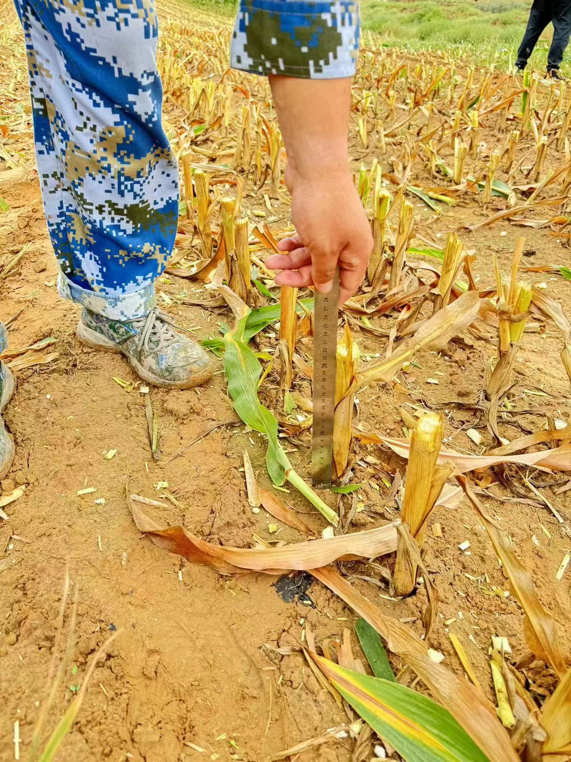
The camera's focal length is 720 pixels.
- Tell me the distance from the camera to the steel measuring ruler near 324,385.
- 81.3 cm
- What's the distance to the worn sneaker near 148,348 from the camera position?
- 103.7 cm
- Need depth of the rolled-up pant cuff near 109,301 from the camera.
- 100.8 cm
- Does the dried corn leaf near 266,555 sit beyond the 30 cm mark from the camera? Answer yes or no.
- yes
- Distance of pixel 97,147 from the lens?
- 87.6 cm
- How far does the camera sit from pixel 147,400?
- 102.1 cm
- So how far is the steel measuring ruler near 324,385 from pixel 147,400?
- 31.7 cm
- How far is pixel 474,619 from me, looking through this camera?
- 76.7 cm
